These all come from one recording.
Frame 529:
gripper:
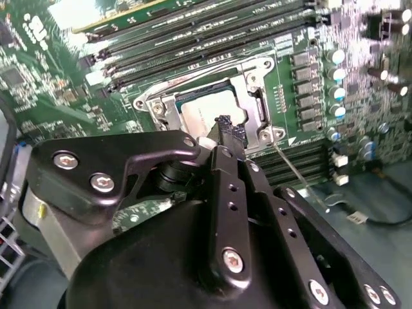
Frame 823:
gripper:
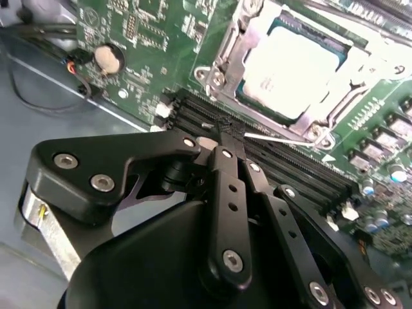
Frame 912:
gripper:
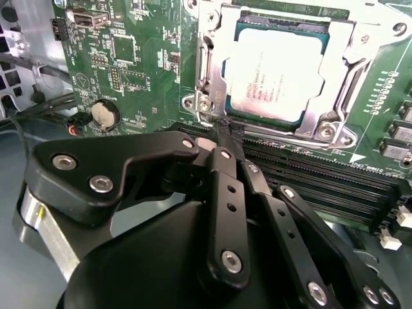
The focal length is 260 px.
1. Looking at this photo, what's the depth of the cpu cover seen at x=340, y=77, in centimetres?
11.8
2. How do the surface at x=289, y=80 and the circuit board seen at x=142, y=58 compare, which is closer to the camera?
surface at x=289, y=80
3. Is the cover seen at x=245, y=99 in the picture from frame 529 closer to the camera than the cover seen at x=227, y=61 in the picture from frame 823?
no
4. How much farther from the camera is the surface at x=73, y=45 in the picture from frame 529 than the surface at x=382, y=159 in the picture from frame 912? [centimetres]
2.6
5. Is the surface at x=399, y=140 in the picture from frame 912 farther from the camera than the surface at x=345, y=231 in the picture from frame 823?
no
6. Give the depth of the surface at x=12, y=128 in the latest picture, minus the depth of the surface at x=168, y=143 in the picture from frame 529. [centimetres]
12.9
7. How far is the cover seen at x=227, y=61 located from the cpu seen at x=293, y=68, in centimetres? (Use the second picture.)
3.8
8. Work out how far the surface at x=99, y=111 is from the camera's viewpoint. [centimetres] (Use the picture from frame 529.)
18.7
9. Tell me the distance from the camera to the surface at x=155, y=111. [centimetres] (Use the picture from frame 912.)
17.5
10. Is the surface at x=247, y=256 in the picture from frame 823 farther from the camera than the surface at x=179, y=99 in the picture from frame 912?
no
